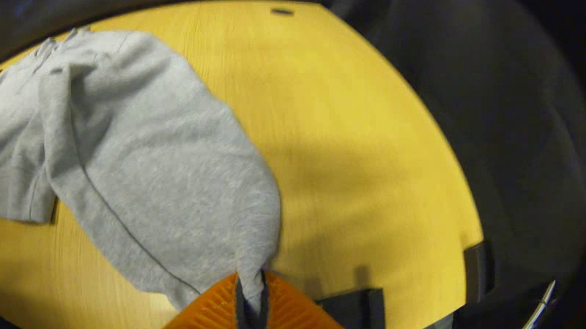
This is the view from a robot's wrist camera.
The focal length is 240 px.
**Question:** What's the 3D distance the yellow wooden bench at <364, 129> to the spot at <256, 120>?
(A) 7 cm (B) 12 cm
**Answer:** B

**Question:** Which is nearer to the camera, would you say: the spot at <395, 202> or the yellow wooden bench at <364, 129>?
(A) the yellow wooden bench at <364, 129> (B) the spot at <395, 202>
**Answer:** B

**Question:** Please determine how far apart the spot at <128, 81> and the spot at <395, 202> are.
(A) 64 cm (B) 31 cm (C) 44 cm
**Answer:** B

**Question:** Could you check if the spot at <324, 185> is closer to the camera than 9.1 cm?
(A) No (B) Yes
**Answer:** A

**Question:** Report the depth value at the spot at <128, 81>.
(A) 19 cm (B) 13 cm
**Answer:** A

